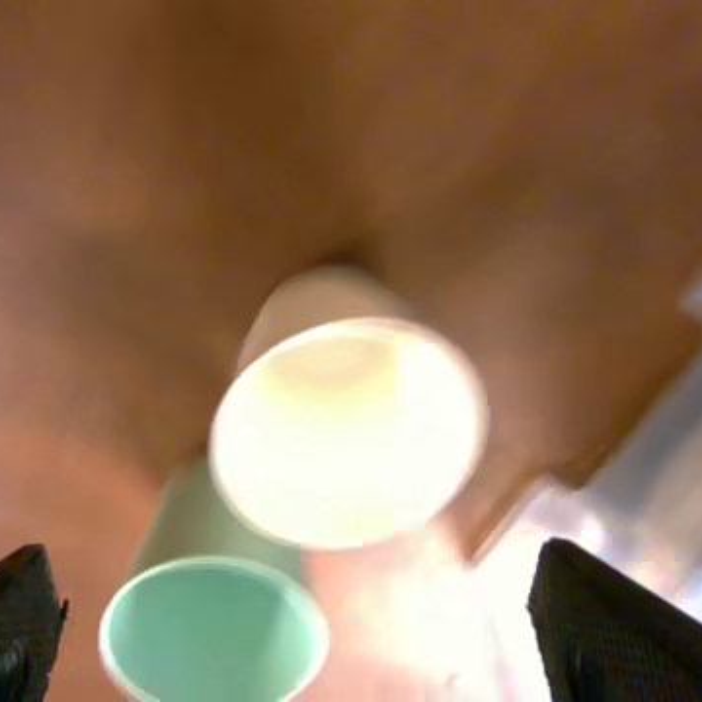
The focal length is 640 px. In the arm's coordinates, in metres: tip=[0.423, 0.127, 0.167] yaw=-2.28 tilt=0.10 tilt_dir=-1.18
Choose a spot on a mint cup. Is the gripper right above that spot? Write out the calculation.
Mint cup: pixel (215, 630)
Going straight down, the gripper lands at: (284, 332)
Offset right in the picture ≈ -0.029 m
Offset up in the picture ≈ -0.135 m
Picture right, in the arm's axes = (cos(yaw), sin(yaw)) = (cos(-2.28), sin(-2.28)) = (-0.651, -0.759)
Picture up, in the arm's axes = (-sin(yaw), cos(yaw)) = (0.759, -0.651)
Move = offset right × picture right + offset up × picture up = -0.029 × (-0.651, -0.759) + (-0.135) × (0.759, -0.651) = (-0.084, 0.110) m
Target = tip + move = (0.423, 0.127) + (-0.084, 0.110) = (0.339, 0.237) m
Distance to move = √((-0.084)² + 0.110²) = 0.138 m
Lined up (within 0.02 m)? 0.138 ≥ 0.02, so no
